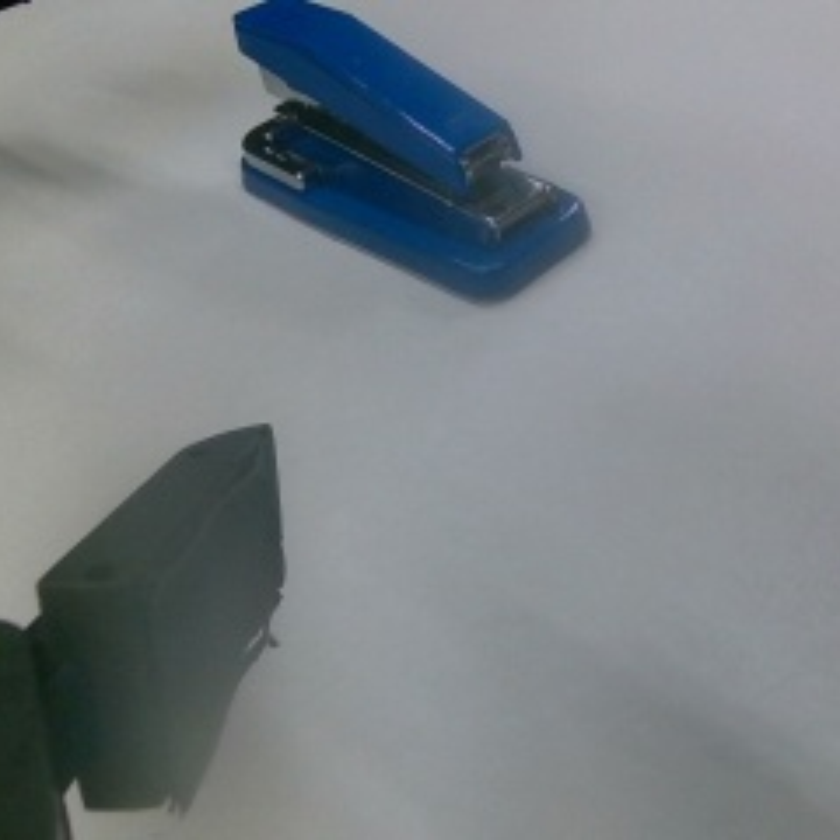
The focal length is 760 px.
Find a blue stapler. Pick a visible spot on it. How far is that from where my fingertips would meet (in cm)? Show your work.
Where the fingertips would meet: at (556, 463), depth ≈ 11.2 cm
Blue stapler: at (379, 155), depth ≈ 23.6 cm
Ahead = object depth − fingertip depth = 23.6 − 11.2 = 12.4 cm
Right of the fingertips ≈ -4.5 cm
Down from the fingertips ≈ -8.8 cm
Distance = √(ahead² + right² + down²) = √(12.4² + (-4.5)² + (-8.8)²) = 15.9 cm
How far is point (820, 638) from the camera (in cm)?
14.0
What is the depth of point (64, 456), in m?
0.195
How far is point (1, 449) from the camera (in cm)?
19.9
